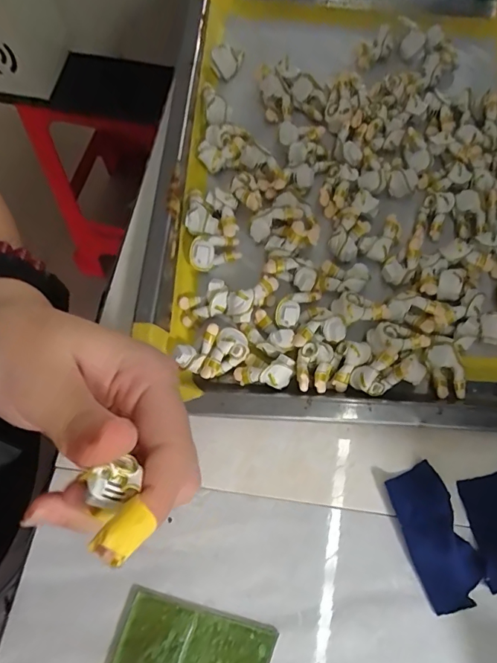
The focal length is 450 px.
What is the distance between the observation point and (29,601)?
20.9cm

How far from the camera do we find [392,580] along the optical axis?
202 millimetres

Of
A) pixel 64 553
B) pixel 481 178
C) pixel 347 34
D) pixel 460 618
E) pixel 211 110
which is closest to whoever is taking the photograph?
pixel 460 618

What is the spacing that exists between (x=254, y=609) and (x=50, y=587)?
0.10 meters

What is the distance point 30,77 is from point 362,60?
0.41 meters

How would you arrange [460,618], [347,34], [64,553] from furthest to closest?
[347,34] > [64,553] > [460,618]

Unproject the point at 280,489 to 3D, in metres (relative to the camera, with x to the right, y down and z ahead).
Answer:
(0.018, 0.085, 0.227)

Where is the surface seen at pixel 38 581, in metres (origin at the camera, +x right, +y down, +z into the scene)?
(-0.100, 0.122, 0.213)

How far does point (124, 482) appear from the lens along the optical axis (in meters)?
0.14

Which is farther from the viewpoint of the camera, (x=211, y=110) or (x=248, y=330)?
(x=211, y=110)

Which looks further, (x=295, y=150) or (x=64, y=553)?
(x=295, y=150)

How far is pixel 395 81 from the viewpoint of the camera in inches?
12.84

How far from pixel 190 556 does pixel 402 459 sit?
121mm

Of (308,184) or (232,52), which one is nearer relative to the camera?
(308,184)

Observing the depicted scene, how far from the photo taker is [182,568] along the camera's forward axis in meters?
0.21

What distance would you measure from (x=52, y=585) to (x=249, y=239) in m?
0.22

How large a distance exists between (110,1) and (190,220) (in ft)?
1.79

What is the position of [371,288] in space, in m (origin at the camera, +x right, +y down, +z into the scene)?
(0.075, -0.023, 0.268)

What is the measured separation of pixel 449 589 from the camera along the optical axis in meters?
0.20

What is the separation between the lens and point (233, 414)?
0.23 m

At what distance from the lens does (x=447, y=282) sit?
25.6cm

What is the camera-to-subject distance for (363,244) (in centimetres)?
27.1

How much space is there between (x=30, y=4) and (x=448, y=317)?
1.804 feet
